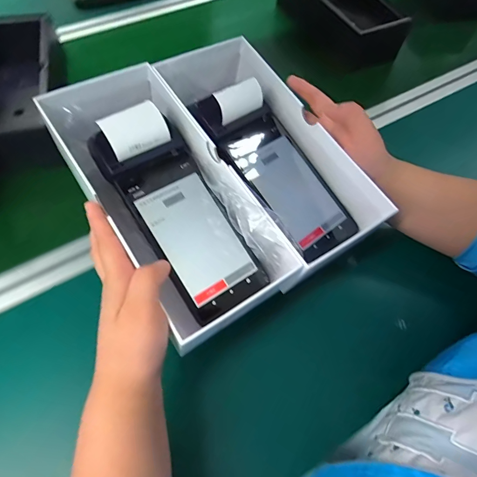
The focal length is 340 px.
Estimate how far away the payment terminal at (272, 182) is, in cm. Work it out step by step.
Endpoints: (218, 90), (330, 250)
True span ≈ 21.7 cm
Span in pixels = √((330 − 218)² + (250 − 90)²) = 195 px
Distance = focal length × true span / span in pixels = 340 × 21.7 / 195 = 37.8 cm
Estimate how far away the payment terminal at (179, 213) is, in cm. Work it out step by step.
Endpoints: (108, 115), (228, 310)
True span ≈ 22.8 cm
Span in pixels = √((228 − 108)² + (310 − 115)²) = 229 px
Distance = focal length × true span / span in pixels = 340 × 22.8 / 229 = 33.9 cm
